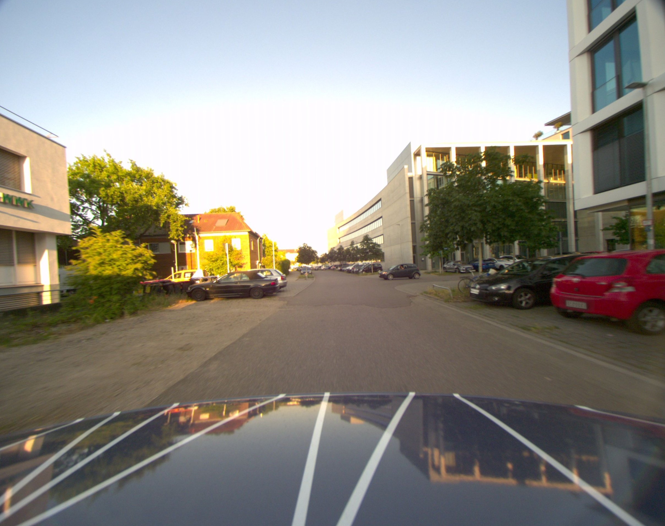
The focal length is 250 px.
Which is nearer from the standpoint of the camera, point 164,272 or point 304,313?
point 304,313

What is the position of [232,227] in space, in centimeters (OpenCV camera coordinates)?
(-1212, -426, 3010)

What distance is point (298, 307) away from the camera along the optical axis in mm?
10025

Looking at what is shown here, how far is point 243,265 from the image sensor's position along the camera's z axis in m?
29.6

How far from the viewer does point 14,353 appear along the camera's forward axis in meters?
5.46

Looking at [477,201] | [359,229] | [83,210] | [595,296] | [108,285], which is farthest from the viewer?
[359,229]

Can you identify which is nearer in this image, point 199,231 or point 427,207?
point 427,207

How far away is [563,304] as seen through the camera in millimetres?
5662

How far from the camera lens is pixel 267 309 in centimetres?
998

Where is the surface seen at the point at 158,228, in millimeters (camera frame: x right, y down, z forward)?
(-18996, -3756, 27080)

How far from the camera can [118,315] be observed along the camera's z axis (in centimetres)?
851

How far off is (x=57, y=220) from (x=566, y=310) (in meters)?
20.8

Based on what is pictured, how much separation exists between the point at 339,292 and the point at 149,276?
933 cm

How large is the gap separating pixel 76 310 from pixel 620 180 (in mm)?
20951

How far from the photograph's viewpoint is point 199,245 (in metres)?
29.1

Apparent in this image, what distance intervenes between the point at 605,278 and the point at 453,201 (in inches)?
207

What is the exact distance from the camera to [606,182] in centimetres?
1085

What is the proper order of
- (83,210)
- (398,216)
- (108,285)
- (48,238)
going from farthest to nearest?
(398,216) → (83,210) → (48,238) → (108,285)

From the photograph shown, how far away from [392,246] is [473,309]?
1420 inches

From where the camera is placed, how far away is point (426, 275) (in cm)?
2919

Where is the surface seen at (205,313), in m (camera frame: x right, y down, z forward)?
(-4.83, 1.91, 9.43)

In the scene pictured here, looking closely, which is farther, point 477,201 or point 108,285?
point 477,201

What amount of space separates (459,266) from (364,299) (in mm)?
21307
